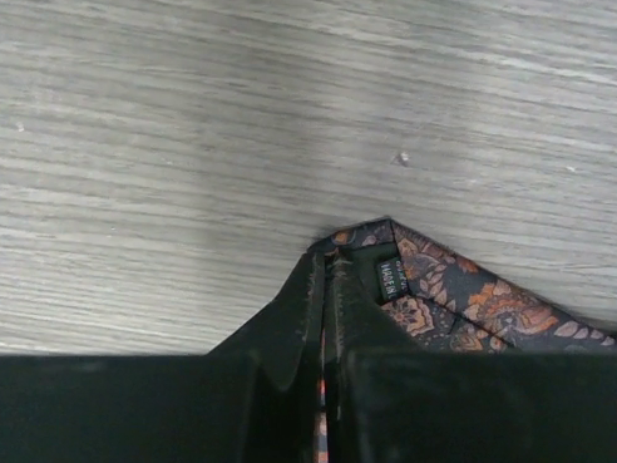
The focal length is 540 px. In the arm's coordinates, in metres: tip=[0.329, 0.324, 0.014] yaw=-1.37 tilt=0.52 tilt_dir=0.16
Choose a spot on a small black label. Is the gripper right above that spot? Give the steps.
Small black label: pixel (389, 270)
Spot straight below the gripper: (322, 264)
Offset right in the image ≈ 0.018 m
Offset up in the image ≈ -0.001 m
Image right, in the arm's axes = (cos(yaw), sin(yaw)) = (cos(-1.37), sin(-1.37)) = (0.199, -0.980)
Image up, in the arm's axes = (-sin(yaw), cos(yaw)) = (0.980, 0.199)
Move = offset right × image right + offset up × image up = 0.018 × (0.199, -0.980) + (-0.001) × (0.980, 0.199) = (0.003, -0.018) m
Goal = tip + move = (0.329, 0.324) + (0.003, -0.018) = (0.332, 0.306) m
Distance to move = √(0.003² + (-0.018)²) = 0.018 m
Lined up (within 0.02 m)? 0.018 < 0.02, so yes
